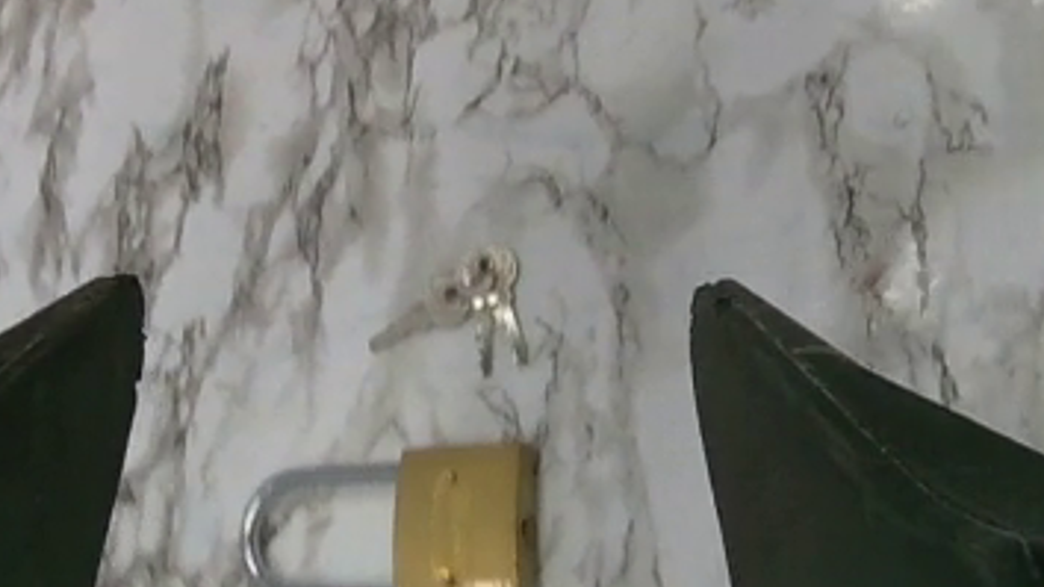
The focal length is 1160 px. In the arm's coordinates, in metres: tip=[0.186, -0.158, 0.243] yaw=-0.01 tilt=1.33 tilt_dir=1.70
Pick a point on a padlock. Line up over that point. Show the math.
Padlock: at (467, 553)
Spot straight below the gripper: (833, 517)
Offset right in the picture ≈ -0.111 m
Offset up in the picture ≈ -0.006 m
Picture right, in the arm's axes = (cos(yaw), sin(yaw)) = (cos(-0.01), sin(-0.01)) = (1.000, -0.010)
Picture up, in the arm's axes = (-sin(yaw), cos(yaw)) = (0.010, 1.000)
Move = offset right × picture right + offset up × picture up = -0.111 × (1.000, -0.010) + (-0.006) × (0.010, 1.000) = (-0.111, -0.005) m
New position = tip + move = (0.186, -0.158) + (-0.111, -0.005) = (0.075, -0.163) m
Distance to move = √((-0.111)² + (-0.005)²) = 0.111 m
Lined up before the move (within 0.02 m)? 0.111 ≥ 0.02, so no
